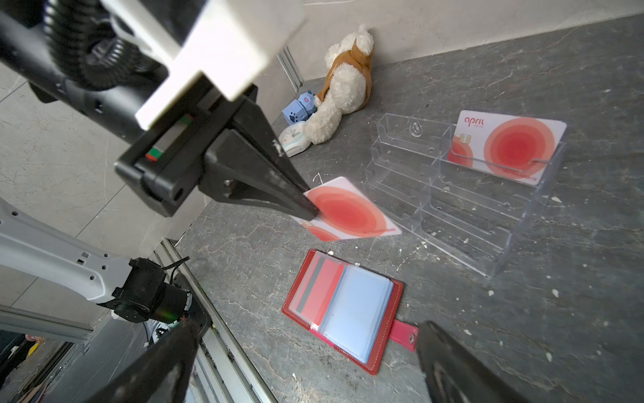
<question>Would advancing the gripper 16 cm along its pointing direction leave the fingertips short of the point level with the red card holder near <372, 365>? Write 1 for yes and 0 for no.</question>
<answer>0</answer>
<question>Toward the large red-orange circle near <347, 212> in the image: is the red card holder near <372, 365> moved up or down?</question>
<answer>up</answer>
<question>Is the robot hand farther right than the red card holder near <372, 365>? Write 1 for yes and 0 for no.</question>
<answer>0</answer>
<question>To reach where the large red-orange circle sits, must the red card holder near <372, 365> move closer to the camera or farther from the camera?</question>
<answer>closer</answer>
